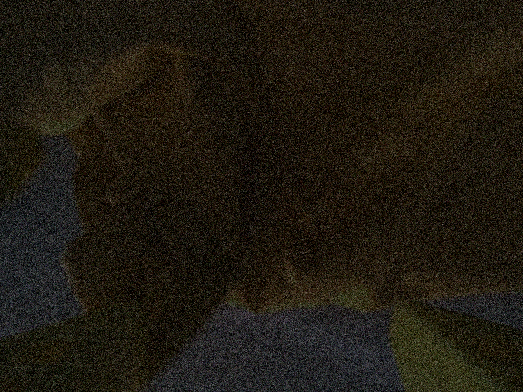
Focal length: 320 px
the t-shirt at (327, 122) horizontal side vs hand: Right.
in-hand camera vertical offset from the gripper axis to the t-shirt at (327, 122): Up 30 mm.
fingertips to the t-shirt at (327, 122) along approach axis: 118 mm.
